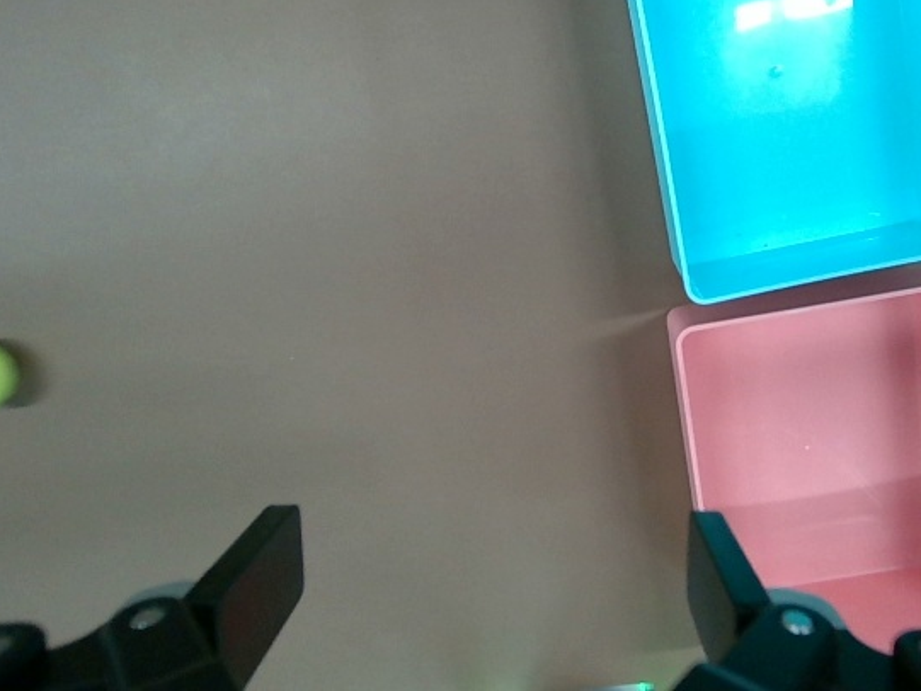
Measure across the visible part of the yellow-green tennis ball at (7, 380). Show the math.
Physical size ≈ 4.6 cm
Opposite edges: (7, 351), (7, 400)
Apparent size = 400 - 351 = 49 px
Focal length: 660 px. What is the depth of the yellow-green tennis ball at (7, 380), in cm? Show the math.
Depth = focal length * physical size / apparent size = 660 * 4.6 / 49 = 62.0 cm
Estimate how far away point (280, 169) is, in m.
0.56
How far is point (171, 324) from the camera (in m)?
0.59
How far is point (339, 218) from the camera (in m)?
0.57
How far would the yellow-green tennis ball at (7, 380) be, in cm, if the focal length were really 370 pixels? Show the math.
Depth = focal length * physical size / apparent size = 370 * 4.6 / 49 = 34.7 cm
